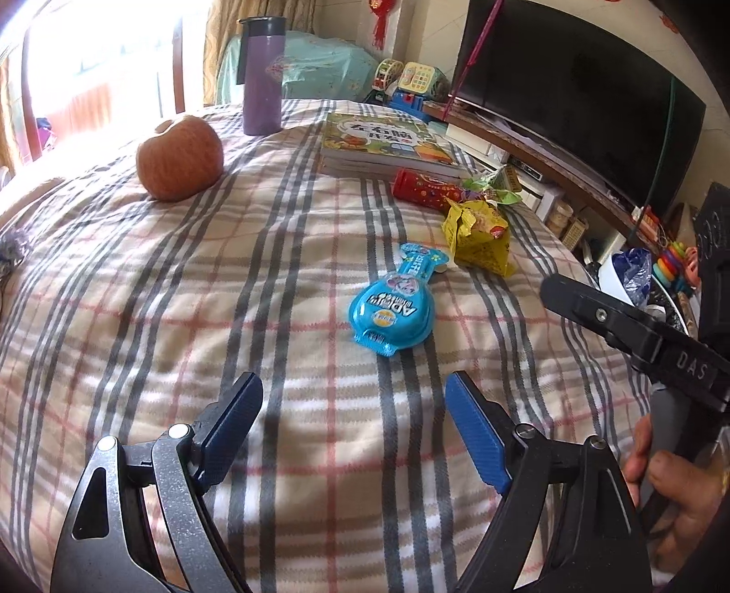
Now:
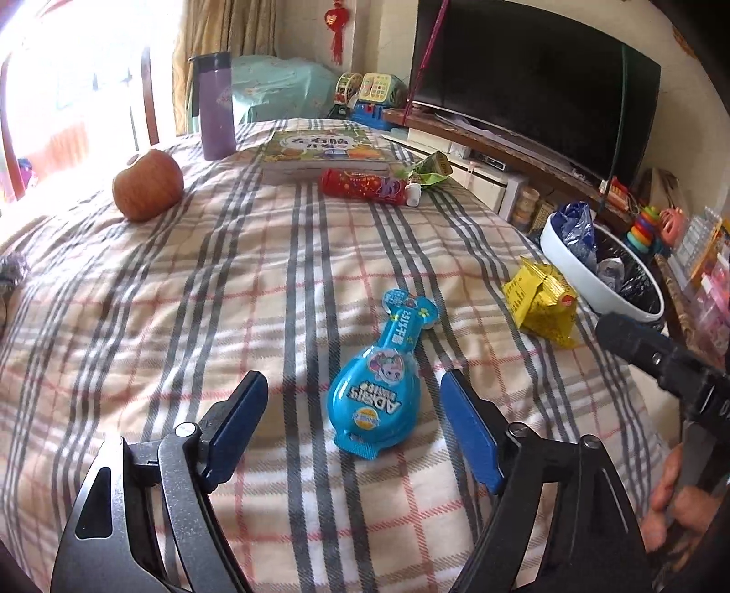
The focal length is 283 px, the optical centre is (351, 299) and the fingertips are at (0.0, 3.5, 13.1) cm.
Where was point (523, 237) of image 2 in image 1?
[587, 274]
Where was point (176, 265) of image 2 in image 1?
[220, 271]
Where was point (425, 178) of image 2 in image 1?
[501, 196]
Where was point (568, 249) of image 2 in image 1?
[626, 293]
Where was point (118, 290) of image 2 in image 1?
[141, 298]
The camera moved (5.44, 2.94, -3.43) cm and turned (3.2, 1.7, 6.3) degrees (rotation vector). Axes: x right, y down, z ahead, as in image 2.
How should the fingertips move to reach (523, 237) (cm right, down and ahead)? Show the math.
In image 1: (587, 274)
Lens distortion: too large to triangulate
Depth by eye ≈ 26.1 cm
Right of the camera ≈ 18.8 cm
Down from the camera ≈ -6.8 cm
From the fingertips = (right, down, depth) - fingertips = (18.8, -6.8, 26.1) - (0.0, 3.5, 13.1) = (18.8, -10.3, 13.0) cm
Would the fingertips close on that exact spot? no
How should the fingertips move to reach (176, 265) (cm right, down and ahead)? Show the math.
In image 1: (220, 271)
Lens distortion: too large to triangulate
Depth by eye ≈ 20.0 cm
Right of the camera ≈ -14.4 cm
Down from the camera ≈ -2.9 cm
From the fingertips = (right, down, depth) - fingertips = (-14.4, -2.9, 20.0) - (0.0, 3.5, 13.1) = (-14.4, -6.4, 6.9) cm
Would the fingertips close on that exact spot? no
